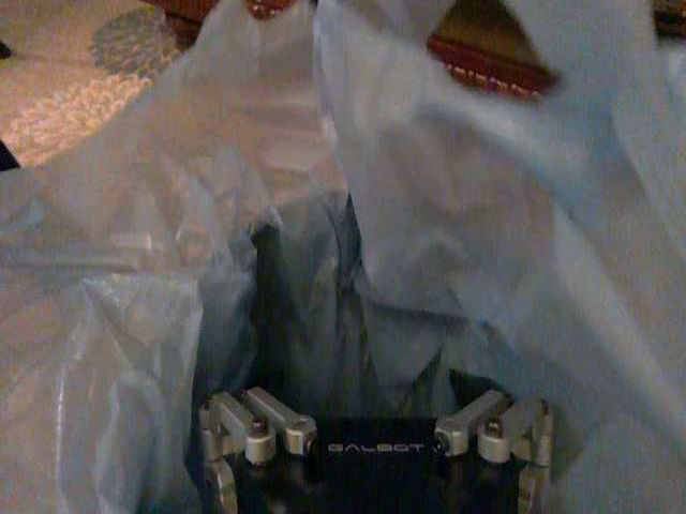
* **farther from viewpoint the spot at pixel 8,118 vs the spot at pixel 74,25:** spot at pixel 74,25
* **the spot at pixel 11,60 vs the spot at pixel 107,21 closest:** spot at pixel 11,60
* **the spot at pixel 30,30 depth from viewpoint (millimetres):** 817
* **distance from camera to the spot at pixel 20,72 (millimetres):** 717
